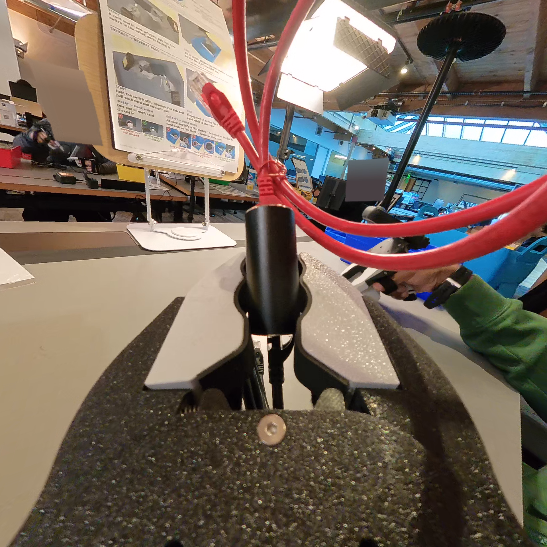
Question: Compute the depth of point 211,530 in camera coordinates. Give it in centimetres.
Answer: 3.7 centimetres.

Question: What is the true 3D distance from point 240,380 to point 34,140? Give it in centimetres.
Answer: 228.1 centimetres.

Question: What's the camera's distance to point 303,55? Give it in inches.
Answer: 24.4 inches.

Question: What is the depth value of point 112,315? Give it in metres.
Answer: 0.287 metres.

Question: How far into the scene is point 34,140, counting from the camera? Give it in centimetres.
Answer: 149.4 centimetres.

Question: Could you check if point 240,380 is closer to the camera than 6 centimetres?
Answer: No.

